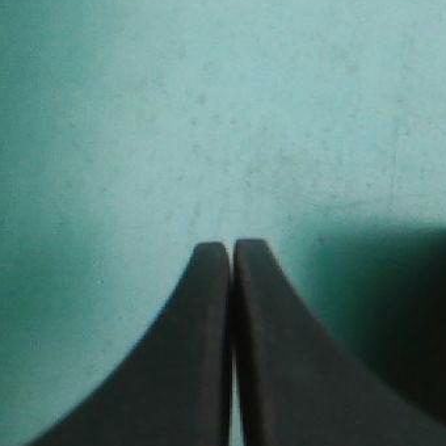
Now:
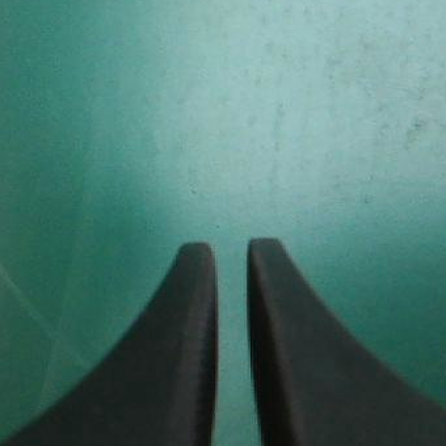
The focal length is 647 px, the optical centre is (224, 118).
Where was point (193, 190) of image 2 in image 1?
[101, 279]
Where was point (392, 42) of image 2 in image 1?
[307, 159]
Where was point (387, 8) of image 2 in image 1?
[306, 127]
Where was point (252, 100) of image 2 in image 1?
[171, 196]
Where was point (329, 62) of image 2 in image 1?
[248, 169]
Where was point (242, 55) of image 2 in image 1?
[167, 152]
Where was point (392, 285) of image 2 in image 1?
hidden
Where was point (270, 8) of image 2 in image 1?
[200, 112]
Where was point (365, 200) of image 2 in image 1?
hidden
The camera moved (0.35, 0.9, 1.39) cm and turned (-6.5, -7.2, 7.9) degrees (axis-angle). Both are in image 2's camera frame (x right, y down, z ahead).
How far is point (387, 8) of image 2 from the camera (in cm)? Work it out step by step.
Match in image 1: (306, 127)
Lens distortion: small
Corrected for the turn = (306, 127) rotated by (6.5, 7.2, -7.9) degrees = (386, 35)
Disparity in y = 35 - 8 = 27 px
Pixels from centre = 35 - 118 = -83 px
Depth = (focal length * move down - pixels from centre * move ahead) / disparity = (647 * 0.9 - (-83) * 1.39) / 27 = (582.3 - (-115.37)) / 27 = 697.67 / 27 = 25.8 cm
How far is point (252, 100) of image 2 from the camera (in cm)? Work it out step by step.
Match in image 1: (171, 196)
Lens distortion: small
Corrected for the turn = (171, 196) rotated by (6.5, 7.2, -7.9) degrees = (258, 123)
Disparity in y = 123 - 100 = 23 px
Pixels from centre = 123 - 118 = 5 px
Depth = (focal length * move down - pixels from centre * move ahead) / disparity = (647 * 0.9 - 5 * 1.39) / 23 = (582.3 - 6.95) / 23 = 575.35 / 23 = 25.0 cm
